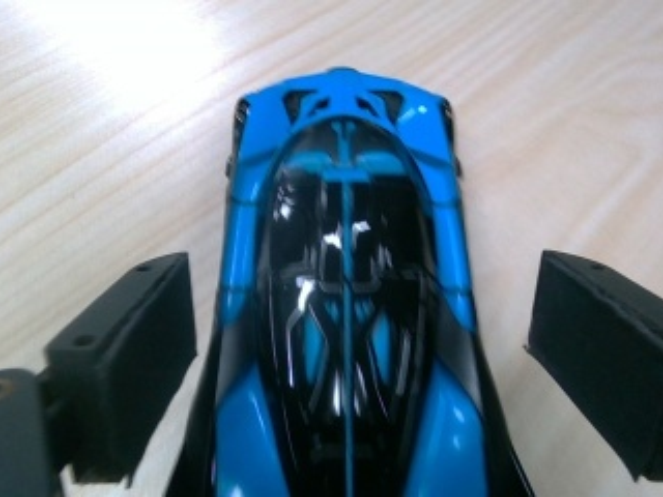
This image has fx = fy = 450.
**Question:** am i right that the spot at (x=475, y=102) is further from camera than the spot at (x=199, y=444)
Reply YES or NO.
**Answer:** YES

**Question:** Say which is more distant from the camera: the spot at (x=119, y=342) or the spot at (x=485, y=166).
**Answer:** the spot at (x=485, y=166)

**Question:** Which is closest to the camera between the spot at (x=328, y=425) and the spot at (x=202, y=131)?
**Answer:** the spot at (x=328, y=425)

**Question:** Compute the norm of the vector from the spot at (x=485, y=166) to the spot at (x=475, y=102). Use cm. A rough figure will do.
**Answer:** 3 cm

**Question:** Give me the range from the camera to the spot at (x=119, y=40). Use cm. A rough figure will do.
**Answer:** 19 cm

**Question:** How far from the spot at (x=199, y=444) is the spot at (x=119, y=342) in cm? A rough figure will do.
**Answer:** 3 cm

